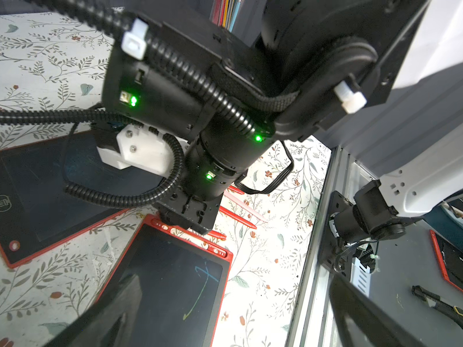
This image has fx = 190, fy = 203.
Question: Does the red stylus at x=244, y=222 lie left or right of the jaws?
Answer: I'd say right.

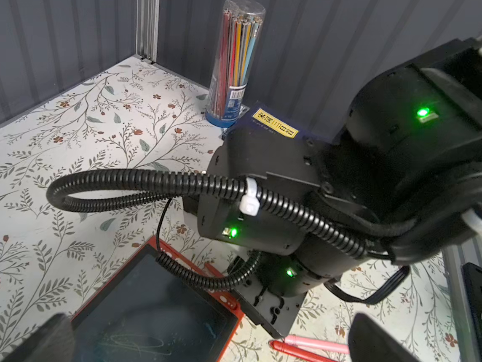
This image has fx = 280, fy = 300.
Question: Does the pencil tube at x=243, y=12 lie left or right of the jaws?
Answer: I'd say right.

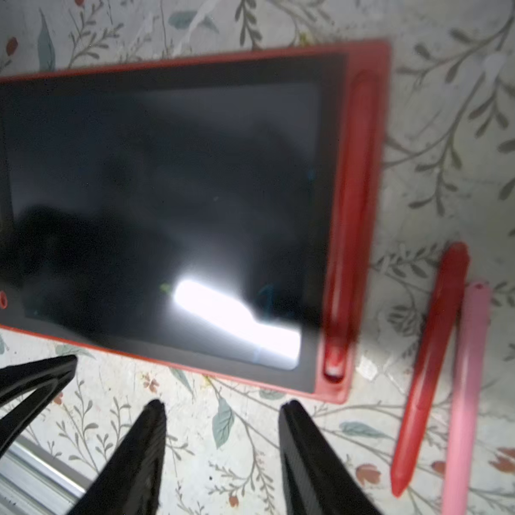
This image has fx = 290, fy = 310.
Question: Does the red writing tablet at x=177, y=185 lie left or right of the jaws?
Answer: I'd say left.

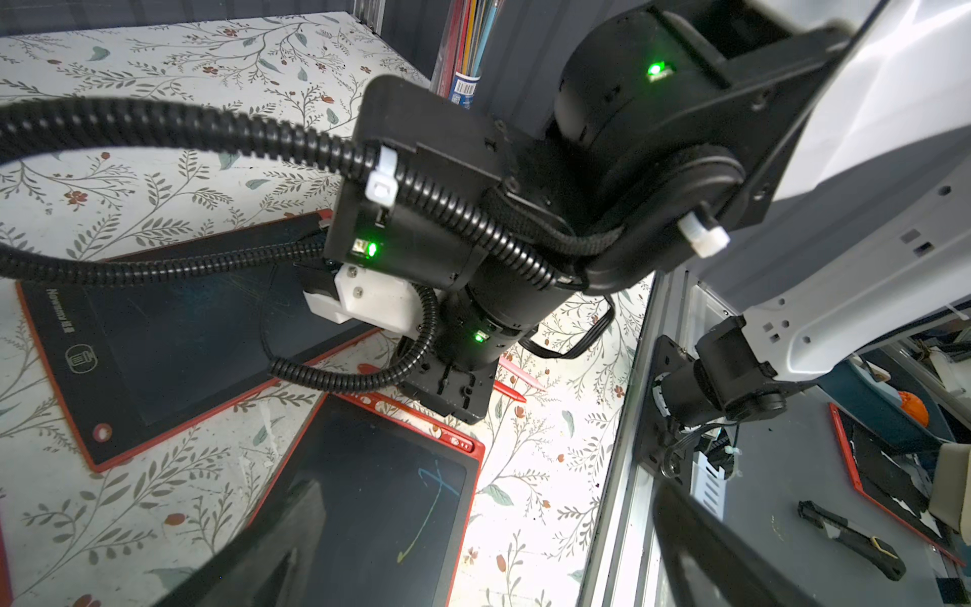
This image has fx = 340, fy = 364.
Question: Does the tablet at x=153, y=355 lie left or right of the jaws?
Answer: I'd say left.

